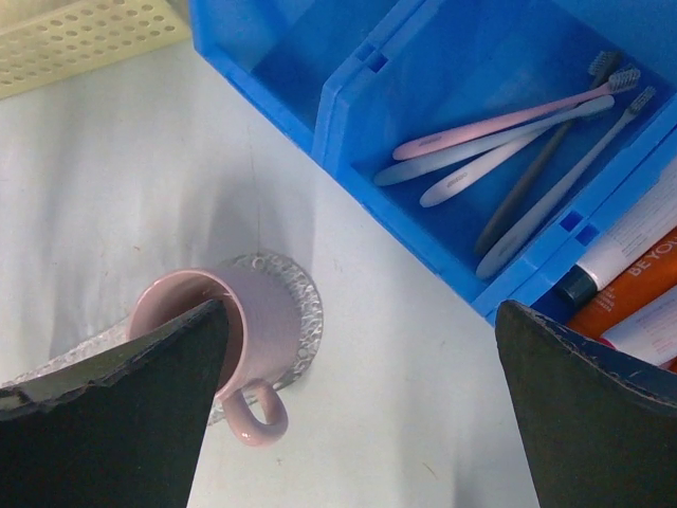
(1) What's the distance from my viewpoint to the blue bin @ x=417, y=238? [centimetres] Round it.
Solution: Roughly 30 cm.
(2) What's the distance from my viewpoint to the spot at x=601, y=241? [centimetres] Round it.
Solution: Roughly 29 cm.
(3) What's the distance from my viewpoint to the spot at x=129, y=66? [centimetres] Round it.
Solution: Roughly 45 cm.
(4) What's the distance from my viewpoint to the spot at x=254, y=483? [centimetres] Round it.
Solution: Roughly 37 cm.
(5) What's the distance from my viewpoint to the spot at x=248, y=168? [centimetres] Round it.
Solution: Roughly 40 cm.
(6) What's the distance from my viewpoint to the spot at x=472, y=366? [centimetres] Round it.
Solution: Roughly 33 cm.
